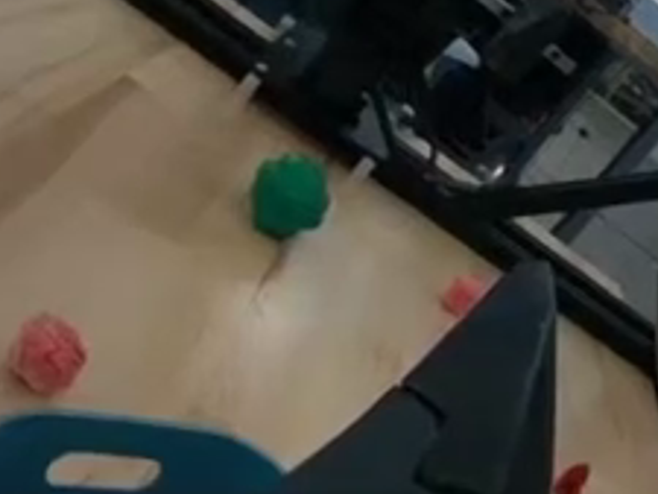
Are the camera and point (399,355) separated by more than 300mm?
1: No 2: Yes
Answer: 2
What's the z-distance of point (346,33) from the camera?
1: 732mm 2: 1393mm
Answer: 1
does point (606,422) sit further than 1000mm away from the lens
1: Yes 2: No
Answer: 2
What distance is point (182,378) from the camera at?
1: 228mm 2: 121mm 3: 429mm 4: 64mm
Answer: 3
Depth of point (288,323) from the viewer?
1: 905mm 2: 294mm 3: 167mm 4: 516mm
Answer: 4
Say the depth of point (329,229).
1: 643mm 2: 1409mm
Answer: 1
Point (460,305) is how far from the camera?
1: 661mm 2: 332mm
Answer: 1
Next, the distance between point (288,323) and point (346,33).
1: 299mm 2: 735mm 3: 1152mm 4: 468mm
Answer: 1
